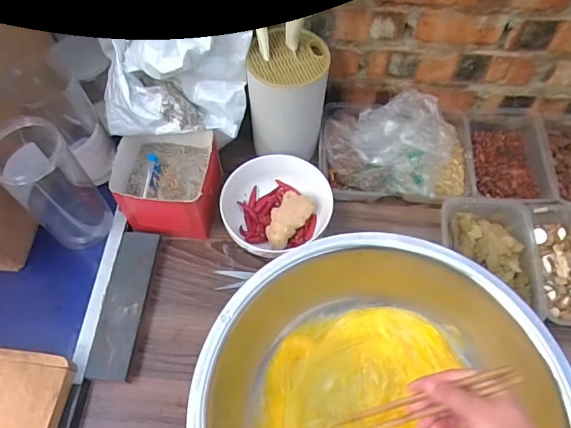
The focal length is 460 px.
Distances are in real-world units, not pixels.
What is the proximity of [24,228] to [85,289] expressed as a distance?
4.87 inches

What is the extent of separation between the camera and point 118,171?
61.7 cm

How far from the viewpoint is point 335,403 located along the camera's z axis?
556 mm

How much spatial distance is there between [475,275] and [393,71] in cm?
32.7

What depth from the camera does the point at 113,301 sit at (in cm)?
60.2

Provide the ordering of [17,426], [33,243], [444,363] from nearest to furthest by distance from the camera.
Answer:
[17,426], [444,363], [33,243]

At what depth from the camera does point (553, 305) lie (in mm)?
613

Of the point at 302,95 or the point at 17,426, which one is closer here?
the point at 17,426

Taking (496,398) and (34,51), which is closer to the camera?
(496,398)

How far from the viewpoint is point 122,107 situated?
0.586 m

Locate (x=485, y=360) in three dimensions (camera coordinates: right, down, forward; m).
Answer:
(0.237, 0.173, 0.552)

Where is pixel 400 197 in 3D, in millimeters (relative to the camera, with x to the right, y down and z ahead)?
(175, -25, 708)

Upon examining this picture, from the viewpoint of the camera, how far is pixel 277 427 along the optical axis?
538 millimetres

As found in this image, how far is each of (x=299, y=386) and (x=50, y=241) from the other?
40.5cm

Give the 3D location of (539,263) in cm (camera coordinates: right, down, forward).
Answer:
(33.4, 6.5, 61.5)

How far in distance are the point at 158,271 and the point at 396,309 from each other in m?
0.331

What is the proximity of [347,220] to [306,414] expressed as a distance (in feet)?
0.928

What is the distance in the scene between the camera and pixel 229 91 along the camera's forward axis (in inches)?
24.91

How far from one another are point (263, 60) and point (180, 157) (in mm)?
186

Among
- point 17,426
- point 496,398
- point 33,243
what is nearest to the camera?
point 496,398

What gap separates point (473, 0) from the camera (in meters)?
0.578

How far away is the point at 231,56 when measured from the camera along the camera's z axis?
60.1 centimetres

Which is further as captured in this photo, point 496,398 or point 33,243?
point 33,243
